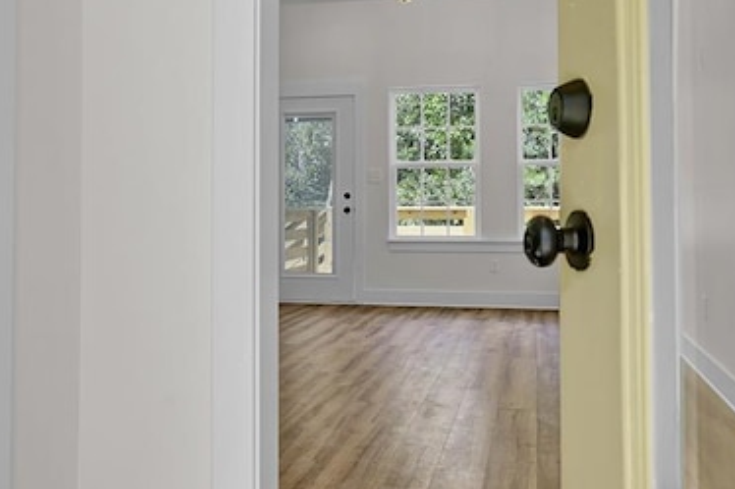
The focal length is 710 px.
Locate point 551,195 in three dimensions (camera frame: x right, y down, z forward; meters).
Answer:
(1.71, -0.46, 6.56)

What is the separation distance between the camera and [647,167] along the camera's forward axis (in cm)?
61

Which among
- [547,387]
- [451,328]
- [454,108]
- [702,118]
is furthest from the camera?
[454,108]

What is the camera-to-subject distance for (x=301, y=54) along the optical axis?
7.07 meters

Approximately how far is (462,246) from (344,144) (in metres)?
1.54

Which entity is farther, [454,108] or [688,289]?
[454,108]

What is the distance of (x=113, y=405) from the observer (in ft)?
5.06

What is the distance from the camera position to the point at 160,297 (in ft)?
4.91

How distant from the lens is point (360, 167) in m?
6.98

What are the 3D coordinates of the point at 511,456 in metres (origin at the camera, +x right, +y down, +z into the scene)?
(0.54, 0.78, 2.69)

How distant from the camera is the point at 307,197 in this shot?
23.7 feet

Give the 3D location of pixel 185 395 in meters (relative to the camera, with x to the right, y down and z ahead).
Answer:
(-0.37, 0.31, 1.49)

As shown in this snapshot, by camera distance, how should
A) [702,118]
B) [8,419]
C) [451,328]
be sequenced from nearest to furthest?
[702,118], [8,419], [451,328]

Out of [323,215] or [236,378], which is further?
[323,215]

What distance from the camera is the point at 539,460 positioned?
2637 millimetres

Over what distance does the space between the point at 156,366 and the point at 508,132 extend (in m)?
5.58

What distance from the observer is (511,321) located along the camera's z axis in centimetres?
607

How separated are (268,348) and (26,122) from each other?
2.13 feet

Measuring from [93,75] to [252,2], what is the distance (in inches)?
15.4

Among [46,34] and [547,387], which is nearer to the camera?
[46,34]

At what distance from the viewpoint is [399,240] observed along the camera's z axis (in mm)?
6961

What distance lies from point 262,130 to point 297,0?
19.4 ft

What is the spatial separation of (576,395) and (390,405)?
2.76m
